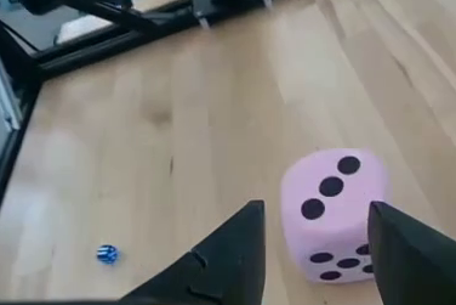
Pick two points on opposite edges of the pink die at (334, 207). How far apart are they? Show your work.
Actual size ≈ 10.4 cm
Opposite edges: (334, 148), (334, 282)
Apparent size = 282 − 148 = 134 px
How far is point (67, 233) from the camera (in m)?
0.428
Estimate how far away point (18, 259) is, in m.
0.424
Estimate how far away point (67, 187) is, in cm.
47.5
